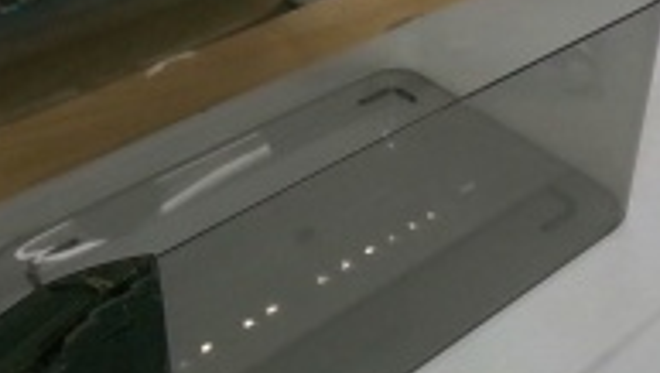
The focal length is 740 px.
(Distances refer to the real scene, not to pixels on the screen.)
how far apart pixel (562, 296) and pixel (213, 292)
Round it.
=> 14 cm
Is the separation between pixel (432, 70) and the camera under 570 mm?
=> Yes
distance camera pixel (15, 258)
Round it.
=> 33 cm
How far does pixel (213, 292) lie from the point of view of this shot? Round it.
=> 18 cm
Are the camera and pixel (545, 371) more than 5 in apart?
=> Yes
